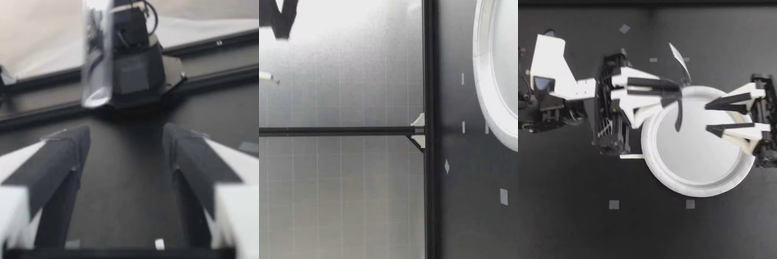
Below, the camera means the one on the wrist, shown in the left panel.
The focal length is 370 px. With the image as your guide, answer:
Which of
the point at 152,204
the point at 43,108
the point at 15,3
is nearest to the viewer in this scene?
the point at 152,204

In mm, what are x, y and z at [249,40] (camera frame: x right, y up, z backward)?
(281, 207, -867)

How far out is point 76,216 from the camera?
0.487 m

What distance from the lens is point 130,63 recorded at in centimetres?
67.4

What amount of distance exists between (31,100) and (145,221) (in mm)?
480

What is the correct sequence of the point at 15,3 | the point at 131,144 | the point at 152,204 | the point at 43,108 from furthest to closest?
the point at 15,3, the point at 43,108, the point at 131,144, the point at 152,204

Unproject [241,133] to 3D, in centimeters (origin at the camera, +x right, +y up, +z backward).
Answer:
(17.2, -0.5, -57.2)

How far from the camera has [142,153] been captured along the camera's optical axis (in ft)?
1.897

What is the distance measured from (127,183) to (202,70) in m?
0.366

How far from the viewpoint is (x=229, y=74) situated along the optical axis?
0.713 metres

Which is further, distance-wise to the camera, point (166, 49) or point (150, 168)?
point (166, 49)

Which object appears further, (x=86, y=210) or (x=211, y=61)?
(x=211, y=61)

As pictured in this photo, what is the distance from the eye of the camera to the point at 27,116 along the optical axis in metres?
0.735

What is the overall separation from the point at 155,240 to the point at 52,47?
683 millimetres

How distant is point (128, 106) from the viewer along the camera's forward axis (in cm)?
69.2

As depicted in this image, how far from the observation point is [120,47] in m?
0.700

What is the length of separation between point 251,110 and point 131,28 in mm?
258

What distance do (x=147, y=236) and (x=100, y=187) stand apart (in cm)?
12.1

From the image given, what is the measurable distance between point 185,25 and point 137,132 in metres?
0.506

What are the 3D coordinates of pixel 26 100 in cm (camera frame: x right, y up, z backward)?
(-23.6, 6.6, -83.6)

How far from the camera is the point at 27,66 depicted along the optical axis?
0.964 meters

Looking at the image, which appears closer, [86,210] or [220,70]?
[86,210]

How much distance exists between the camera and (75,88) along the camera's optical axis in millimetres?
837
